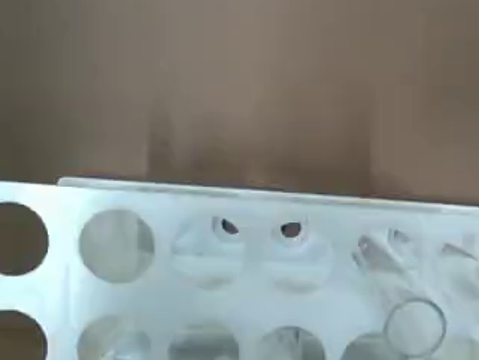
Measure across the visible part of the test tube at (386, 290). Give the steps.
Real size ≈ 4.1 cm
Opposite edges: (355, 251), (434, 351)
Size in pixels = √((434 - 355)² + (351 - 251)²) = 127 px
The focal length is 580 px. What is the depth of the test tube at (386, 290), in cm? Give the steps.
Depth = focal length · real size / size in pixels = 580 · 4.1 / 127 = 18.7 cm
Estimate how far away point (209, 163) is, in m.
0.269
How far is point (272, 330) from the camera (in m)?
0.186
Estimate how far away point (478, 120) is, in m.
0.276
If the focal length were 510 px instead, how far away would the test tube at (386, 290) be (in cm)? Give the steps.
Depth = focal length · real size / size in pixels = 510 · 4.1 / 127 = 16.5 cm
